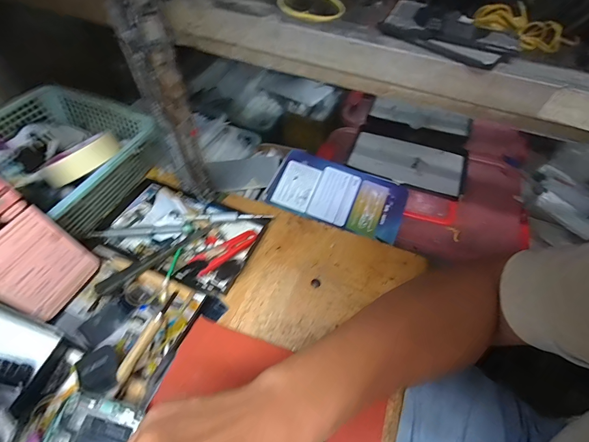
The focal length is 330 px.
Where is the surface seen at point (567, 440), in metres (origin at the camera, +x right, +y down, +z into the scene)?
(0.236, 0.189, 0.268)

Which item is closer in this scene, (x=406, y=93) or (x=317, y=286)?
(x=406, y=93)

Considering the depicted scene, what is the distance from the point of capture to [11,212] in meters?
0.296

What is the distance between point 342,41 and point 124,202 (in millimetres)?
353

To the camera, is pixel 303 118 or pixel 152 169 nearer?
pixel 152 169

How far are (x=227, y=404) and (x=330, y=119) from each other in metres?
0.523

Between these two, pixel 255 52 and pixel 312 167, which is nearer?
pixel 255 52

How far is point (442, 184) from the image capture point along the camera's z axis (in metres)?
0.481

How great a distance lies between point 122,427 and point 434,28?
39.5 centimetres

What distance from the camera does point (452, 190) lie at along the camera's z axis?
47.1 centimetres

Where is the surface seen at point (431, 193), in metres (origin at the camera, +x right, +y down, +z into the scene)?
(0.203, -0.040, 0.469)

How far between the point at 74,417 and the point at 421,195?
465mm

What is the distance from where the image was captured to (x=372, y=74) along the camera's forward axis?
0.253 m

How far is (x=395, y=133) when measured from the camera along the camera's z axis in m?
0.542

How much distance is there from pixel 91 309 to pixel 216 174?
0.303m

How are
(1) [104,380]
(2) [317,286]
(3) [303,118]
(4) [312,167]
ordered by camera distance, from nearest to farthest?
(1) [104,380] < (2) [317,286] < (4) [312,167] < (3) [303,118]

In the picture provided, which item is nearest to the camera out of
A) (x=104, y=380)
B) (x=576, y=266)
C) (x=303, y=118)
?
(x=576, y=266)

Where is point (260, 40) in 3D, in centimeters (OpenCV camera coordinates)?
(-2.7, -14.6, 26.6)

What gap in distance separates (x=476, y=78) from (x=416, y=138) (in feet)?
1.037

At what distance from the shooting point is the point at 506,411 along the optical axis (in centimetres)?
39.2

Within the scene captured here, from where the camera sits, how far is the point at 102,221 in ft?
1.378

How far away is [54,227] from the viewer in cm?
32.7

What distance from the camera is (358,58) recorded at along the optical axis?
0.247 meters
